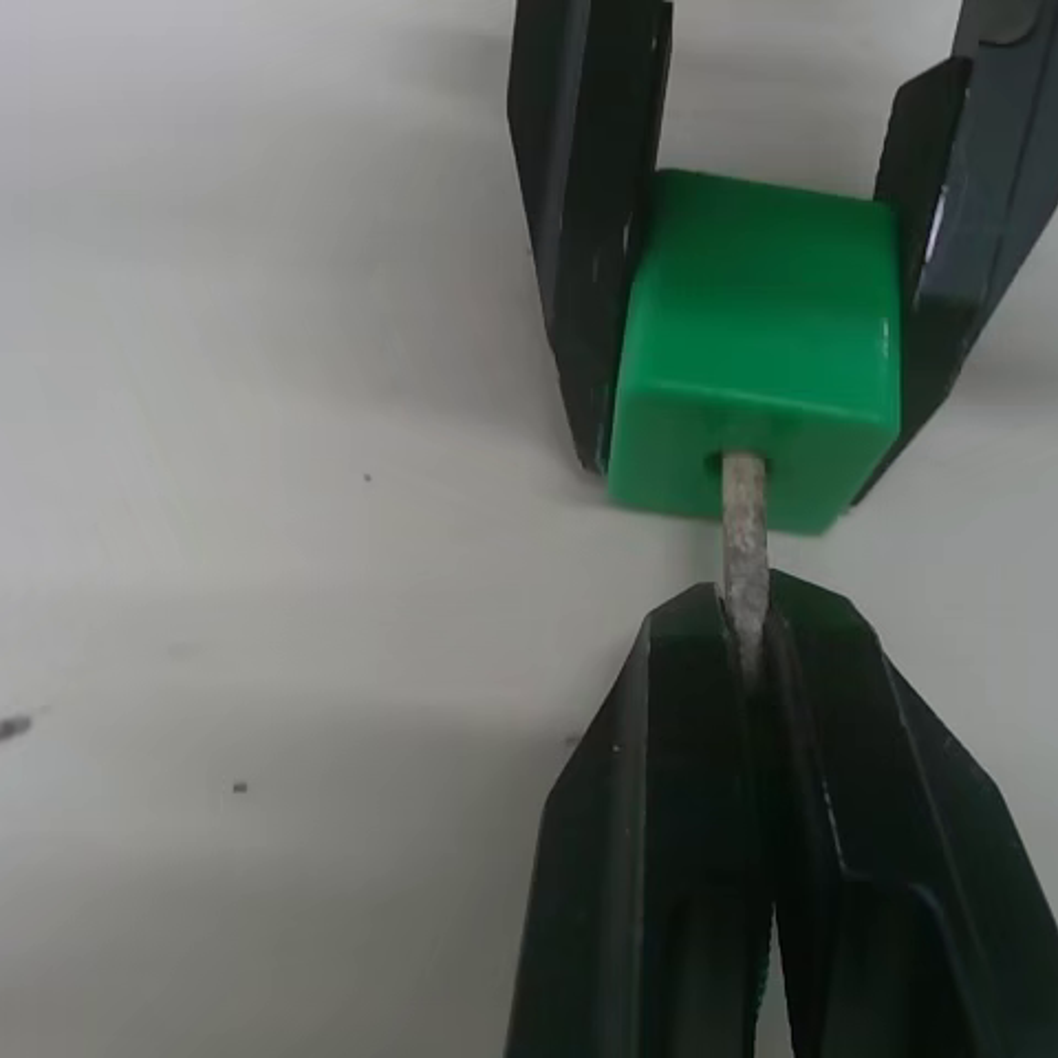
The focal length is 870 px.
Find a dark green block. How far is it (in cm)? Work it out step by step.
Pixel: (759, 353)
Endpoints: (625, 335), (900, 376)
Span in pixels = sqrt((900 - 625)^2 + (376 - 335)^2) = 278 px
Actual span ≈ 2.6 cm
Depth = focal length * actual span / span in pixels = 870 * 2.6 / 278 = 8.1 cm
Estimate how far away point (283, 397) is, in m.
0.10
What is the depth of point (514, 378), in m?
0.11
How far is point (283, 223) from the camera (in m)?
0.11
